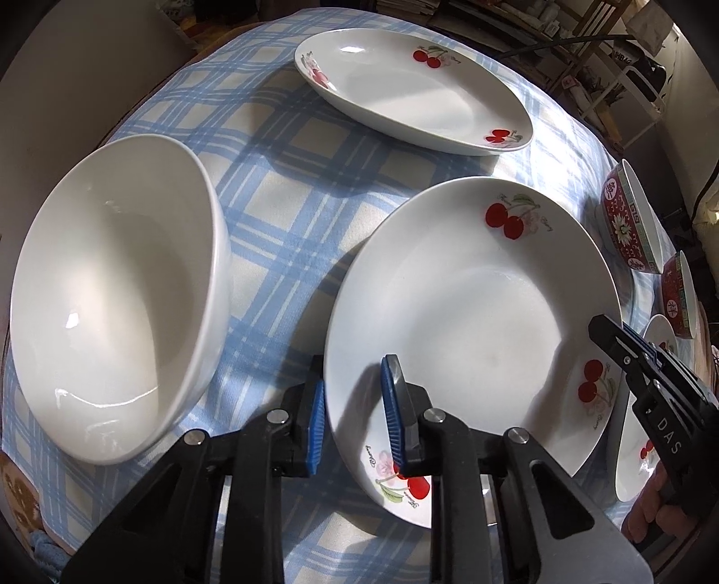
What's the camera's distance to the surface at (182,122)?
Approx. 15.6 cm
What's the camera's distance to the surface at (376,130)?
Approx. 15.3 cm
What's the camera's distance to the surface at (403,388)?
Approx. 9.5 cm
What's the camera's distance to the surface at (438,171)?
Approx. 15.1 cm
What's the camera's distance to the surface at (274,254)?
Approx. 13.3 cm
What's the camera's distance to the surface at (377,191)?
Approx. 14.1 cm
